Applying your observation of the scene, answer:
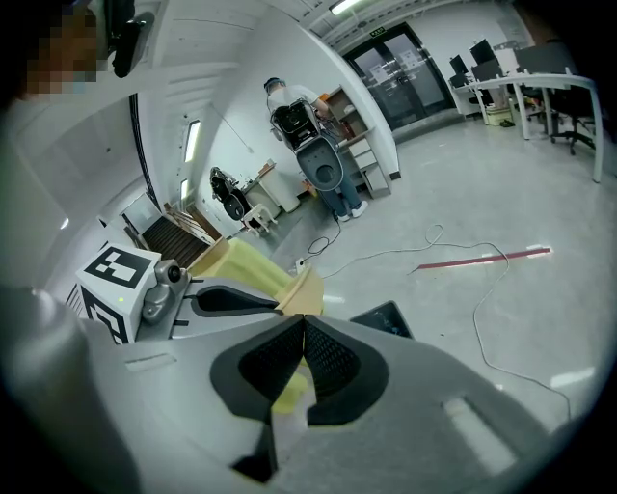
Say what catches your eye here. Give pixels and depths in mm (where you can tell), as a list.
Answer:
- container [304,288]
- trash bin [386,318]: 469 mm

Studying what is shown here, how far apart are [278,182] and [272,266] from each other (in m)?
1.893

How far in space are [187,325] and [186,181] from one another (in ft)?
16.040

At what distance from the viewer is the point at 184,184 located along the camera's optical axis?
3.310m

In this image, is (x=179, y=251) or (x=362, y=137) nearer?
(x=362, y=137)

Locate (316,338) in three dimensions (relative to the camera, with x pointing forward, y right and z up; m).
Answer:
(0.084, 0.008, -0.061)

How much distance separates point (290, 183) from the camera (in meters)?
2.478

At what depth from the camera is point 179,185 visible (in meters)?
3.511

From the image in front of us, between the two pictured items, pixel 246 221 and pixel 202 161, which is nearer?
pixel 246 221

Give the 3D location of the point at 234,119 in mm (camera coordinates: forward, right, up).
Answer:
(1944, -1233, 2184)

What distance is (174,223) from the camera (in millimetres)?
3807

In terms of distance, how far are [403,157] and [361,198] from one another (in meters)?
1.309

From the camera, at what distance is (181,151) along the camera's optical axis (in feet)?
7.889

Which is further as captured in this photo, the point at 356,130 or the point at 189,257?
the point at 189,257

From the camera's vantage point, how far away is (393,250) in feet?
3.020

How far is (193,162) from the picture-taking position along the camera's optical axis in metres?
3.185

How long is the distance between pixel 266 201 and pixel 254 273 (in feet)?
8.096

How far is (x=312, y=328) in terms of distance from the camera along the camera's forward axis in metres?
0.090
